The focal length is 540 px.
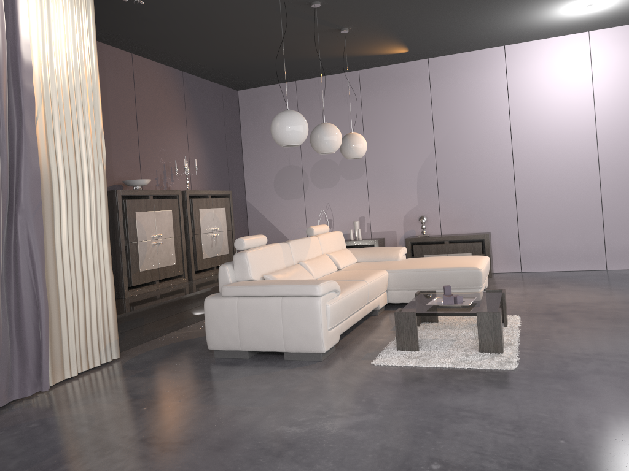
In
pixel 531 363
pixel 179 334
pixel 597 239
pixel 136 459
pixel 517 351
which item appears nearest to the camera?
pixel 136 459

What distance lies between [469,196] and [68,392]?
5.54 metres

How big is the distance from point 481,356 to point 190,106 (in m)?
5.27

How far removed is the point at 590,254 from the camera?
270 inches

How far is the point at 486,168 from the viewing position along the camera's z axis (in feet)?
23.9

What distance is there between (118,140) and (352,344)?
3571 mm

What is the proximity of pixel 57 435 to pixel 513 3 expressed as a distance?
5490 mm

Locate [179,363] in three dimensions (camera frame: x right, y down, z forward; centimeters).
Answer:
(-98, 112, 392)

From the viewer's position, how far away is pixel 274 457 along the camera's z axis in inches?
90.9

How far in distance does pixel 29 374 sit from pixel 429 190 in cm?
555

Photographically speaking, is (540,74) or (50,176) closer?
(50,176)

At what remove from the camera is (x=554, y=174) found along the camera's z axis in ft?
22.9

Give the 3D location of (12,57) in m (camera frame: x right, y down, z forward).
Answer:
(-1.86, -0.93, 3.35)

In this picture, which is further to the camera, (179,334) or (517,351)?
(179,334)

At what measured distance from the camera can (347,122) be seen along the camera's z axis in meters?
7.97

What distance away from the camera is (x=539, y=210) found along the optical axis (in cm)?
706

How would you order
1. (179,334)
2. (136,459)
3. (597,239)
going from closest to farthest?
(136,459) < (179,334) < (597,239)

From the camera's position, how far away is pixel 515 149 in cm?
715

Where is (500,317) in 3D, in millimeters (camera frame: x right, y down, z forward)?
(1204, 706, 3527)

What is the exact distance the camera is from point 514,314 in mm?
4711

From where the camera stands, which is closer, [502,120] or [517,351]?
[517,351]

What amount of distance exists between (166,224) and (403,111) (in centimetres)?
367

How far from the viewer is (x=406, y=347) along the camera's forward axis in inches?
148
